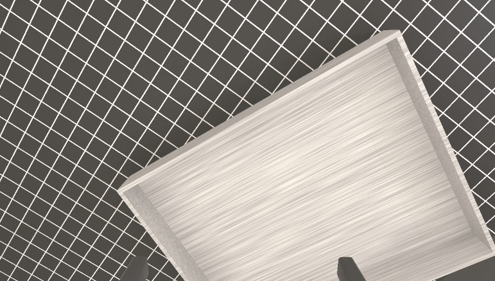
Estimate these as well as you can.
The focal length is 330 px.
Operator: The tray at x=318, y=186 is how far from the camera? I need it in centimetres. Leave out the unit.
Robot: 28.8
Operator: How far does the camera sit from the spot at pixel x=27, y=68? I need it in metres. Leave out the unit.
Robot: 0.267
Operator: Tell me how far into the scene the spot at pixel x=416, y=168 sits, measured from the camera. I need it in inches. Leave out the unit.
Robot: 11.0
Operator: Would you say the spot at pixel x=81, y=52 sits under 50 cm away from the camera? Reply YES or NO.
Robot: YES
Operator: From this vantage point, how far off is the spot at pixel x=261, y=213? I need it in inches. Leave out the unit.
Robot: 11.7
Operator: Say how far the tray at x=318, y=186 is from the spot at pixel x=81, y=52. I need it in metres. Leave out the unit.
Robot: 0.225
